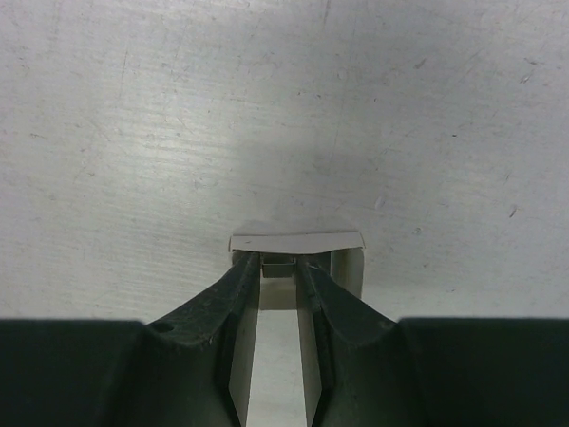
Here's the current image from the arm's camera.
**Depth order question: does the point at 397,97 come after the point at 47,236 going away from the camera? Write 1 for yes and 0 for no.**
0

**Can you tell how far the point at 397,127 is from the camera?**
roughly 133 millimeters

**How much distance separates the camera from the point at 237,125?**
roughly 134 millimeters

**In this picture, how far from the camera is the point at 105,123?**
roughly 134 millimeters

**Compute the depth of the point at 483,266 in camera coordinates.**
roughly 159 millimeters

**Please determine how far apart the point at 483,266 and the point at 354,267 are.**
roughly 56 millimeters

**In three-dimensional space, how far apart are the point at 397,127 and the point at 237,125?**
roughly 57 millimeters

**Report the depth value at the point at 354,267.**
roughly 158 millimeters

